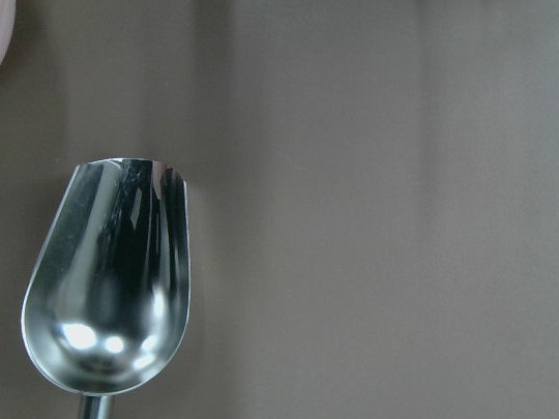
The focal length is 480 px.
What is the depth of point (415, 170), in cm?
32.9
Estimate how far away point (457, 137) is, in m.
0.329
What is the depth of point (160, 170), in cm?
31.4
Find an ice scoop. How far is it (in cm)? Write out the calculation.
Position in the image: (107, 299)
Endpoints: (25, 295), (175, 352)
Apparent span = sqrt((175 - 25)**2 + (352 - 295)**2) = 160 px
Actual span ~ 9.6 cm
Distance from the camera = focal length * actual span / apparent span = 480 * 9.6 / 160 = 28.8 cm
